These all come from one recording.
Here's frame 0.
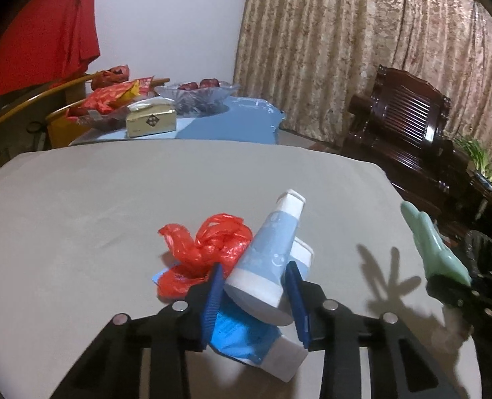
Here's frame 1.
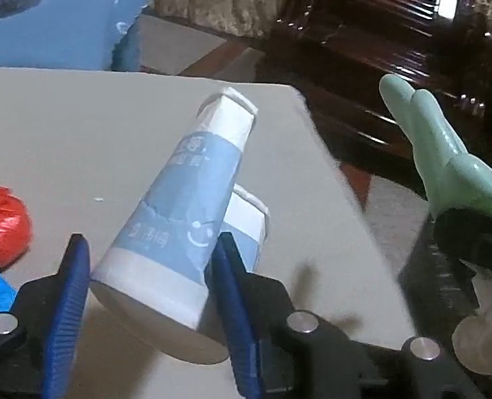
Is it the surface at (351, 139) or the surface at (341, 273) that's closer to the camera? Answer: the surface at (341, 273)
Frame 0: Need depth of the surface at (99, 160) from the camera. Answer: 33.0 cm
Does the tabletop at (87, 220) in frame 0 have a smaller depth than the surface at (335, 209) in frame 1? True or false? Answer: true
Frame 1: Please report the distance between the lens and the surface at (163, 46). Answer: 182.7 cm
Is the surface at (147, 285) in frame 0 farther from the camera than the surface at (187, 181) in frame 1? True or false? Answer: true
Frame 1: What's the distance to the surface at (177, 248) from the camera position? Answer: 11.2 cm
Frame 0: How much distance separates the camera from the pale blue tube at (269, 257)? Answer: 11.0 cm
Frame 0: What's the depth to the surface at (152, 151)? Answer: 35.5 cm
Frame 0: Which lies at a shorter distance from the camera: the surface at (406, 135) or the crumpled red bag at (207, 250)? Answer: the crumpled red bag at (207, 250)
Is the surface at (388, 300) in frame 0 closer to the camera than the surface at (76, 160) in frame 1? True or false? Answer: true
